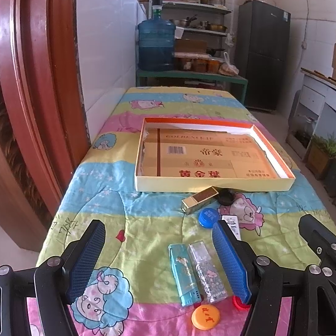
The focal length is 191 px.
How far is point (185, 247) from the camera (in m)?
0.227
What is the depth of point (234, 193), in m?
0.304
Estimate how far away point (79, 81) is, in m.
0.332
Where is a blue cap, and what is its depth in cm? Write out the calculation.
Position in the image: (208, 216)
Edge pixels: (200, 225), (215, 209)
Apparent size = √((215 - 200)² + (225 - 209)²) = 22 px
Actual size ≈ 3.2 cm
Distance from the camera = focal length × actual size / apparent size = 191 × 3.2 / 22 = 27.8 cm
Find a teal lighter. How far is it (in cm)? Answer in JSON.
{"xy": [184, 275], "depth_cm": 19.4}
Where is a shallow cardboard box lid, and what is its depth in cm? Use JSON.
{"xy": [212, 183], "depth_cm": 29.6}
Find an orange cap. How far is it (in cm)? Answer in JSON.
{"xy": [206, 317], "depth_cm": 15.1}
